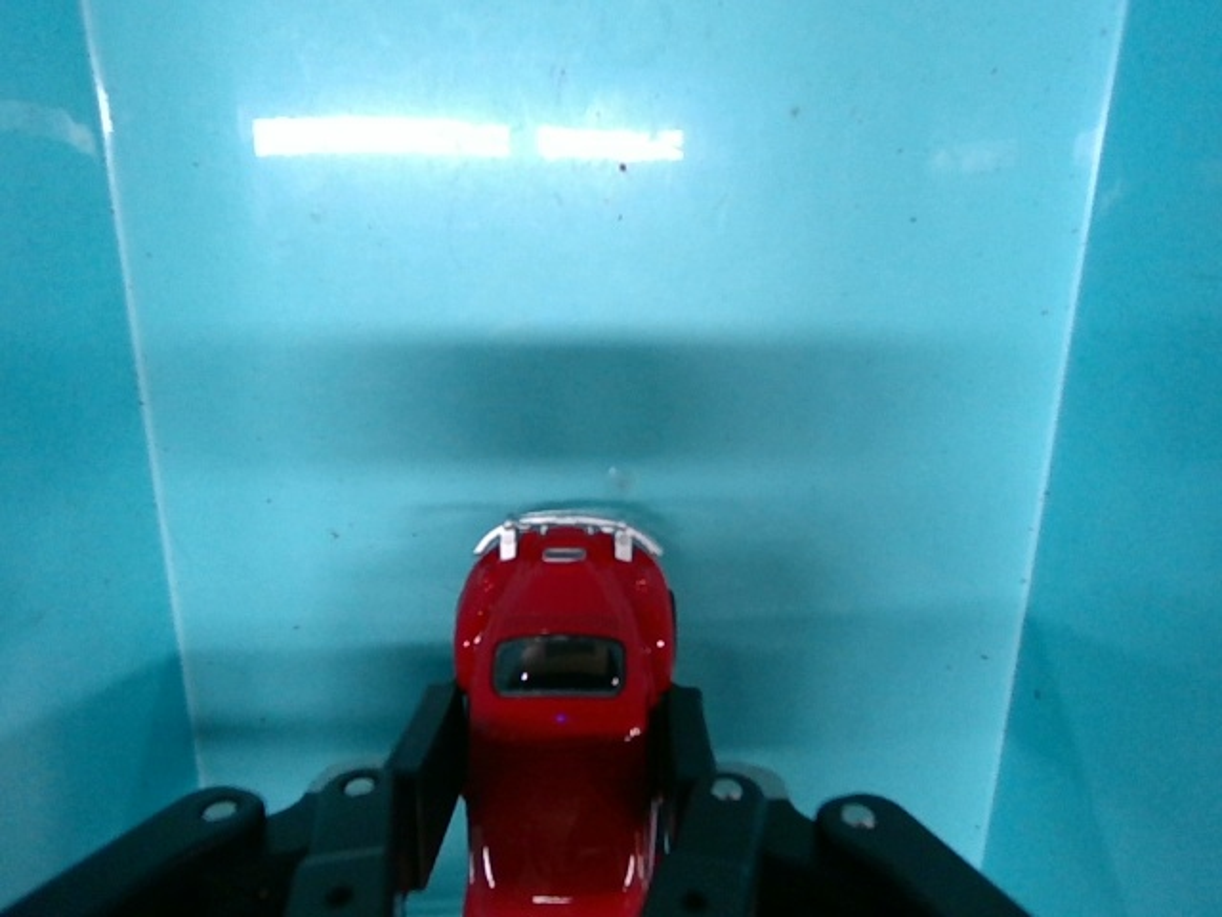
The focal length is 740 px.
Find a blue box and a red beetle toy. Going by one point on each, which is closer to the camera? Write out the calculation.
Blue box: at (611, 287), depth ≈ 16.8 cm
Red beetle toy: at (562, 640), depth ≈ 14.0 cm
Compare the depths: 14.0 < 16.8
Closer: red beetle toy
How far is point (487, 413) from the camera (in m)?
0.173
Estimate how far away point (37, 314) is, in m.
0.138
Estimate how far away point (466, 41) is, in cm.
15.3
